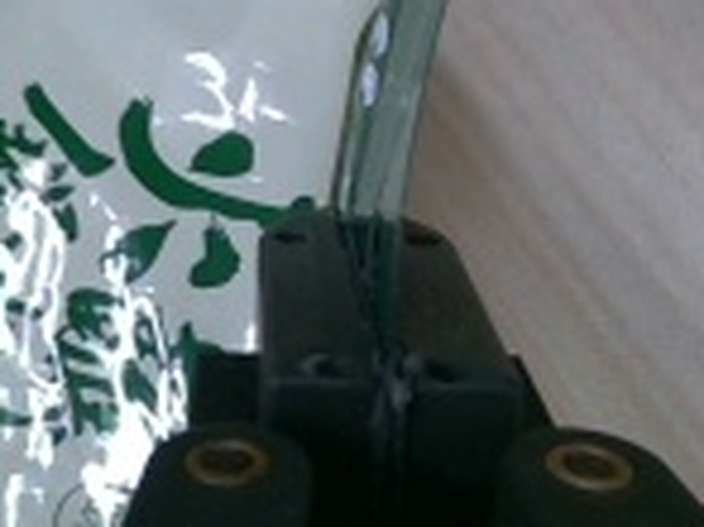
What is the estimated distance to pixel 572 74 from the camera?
0.504 ft

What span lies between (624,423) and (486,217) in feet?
0.110

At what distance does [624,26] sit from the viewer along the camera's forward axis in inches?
6.05

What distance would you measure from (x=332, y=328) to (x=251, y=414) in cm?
1.0

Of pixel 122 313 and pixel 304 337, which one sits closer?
pixel 304 337

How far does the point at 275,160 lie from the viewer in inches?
4.94

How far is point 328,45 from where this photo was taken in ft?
0.445

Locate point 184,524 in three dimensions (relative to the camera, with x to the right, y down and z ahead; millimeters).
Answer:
(-11, 16, 66)

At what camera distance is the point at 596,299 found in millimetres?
147

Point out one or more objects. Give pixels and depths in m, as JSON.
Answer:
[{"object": "packet", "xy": [21, 194], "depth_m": 0.136}]

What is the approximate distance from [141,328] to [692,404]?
0.073m

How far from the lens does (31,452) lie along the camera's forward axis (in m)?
0.129

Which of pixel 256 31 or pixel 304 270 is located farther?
pixel 256 31

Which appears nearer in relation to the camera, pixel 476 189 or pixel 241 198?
pixel 241 198

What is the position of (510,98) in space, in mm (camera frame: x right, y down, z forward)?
(23, -24, 154)

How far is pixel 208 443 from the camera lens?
0.075 m

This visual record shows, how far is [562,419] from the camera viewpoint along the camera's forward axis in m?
0.145

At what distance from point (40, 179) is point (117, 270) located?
1.7 centimetres
